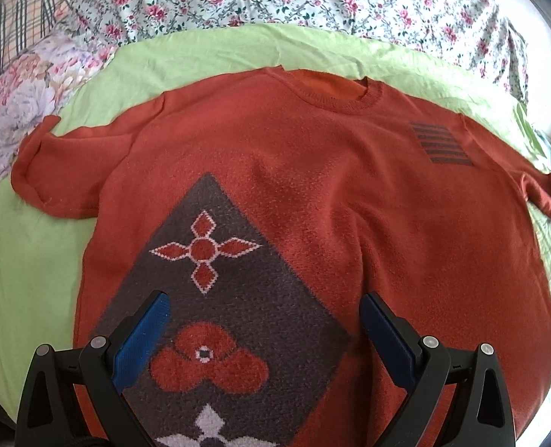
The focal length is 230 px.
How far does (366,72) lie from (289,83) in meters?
0.182

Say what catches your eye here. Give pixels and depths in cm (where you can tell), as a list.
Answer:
- light green sheet (16, 273)
- orange knitted sweater (307, 183): 19.1 cm

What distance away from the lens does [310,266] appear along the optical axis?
158 millimetres

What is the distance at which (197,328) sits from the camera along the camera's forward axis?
13.2 centimetres

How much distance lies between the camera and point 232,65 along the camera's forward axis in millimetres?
317

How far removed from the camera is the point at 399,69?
0.340 m

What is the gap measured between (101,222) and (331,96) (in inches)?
12.58

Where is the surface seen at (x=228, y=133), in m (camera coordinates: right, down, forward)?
(-0.047, -0.092, 0.223)

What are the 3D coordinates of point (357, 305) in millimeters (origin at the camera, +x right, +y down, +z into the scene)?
(57, 56, 146)

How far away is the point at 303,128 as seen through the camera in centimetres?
23.8

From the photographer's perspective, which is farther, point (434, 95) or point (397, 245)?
point (434, 95)

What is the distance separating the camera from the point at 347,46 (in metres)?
0.370

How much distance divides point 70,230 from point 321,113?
0.306 metres

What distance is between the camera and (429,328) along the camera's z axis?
5.39 inches

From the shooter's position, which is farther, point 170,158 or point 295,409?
point 170,158

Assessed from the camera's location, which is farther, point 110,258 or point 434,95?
point 434,95

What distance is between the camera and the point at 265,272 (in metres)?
0.154

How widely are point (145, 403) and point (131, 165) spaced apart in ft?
0.668
